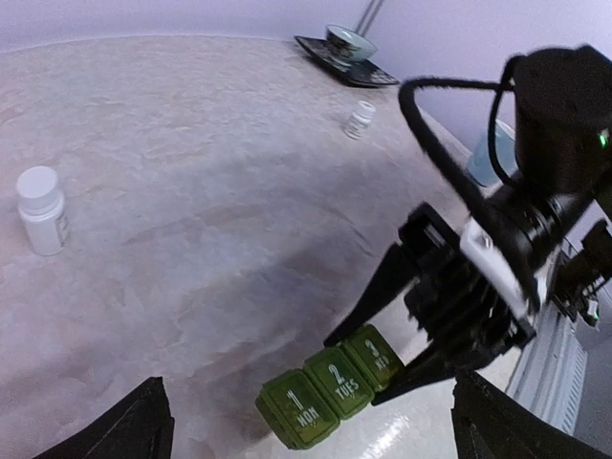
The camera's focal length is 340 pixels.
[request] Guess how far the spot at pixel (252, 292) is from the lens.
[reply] ~9.7 in
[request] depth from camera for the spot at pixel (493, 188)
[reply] ~22.4 in
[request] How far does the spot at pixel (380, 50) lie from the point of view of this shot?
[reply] ~32.5 in
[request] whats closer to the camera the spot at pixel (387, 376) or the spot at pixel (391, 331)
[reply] the spot at pixel (387, 376)
